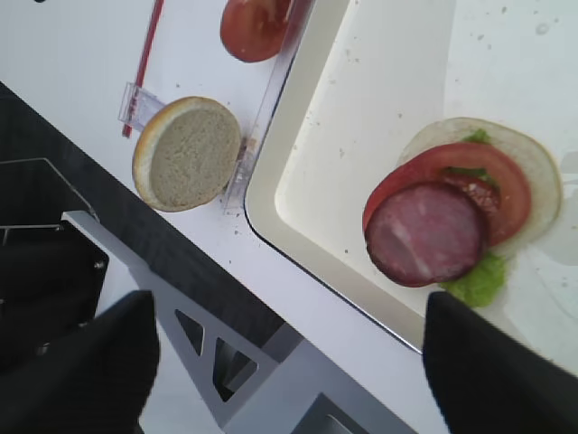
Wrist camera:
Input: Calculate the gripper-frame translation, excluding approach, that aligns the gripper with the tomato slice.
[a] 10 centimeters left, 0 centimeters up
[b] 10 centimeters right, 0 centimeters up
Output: b
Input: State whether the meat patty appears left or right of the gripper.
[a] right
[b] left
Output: a
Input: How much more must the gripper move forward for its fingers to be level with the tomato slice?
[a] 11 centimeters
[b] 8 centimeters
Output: a
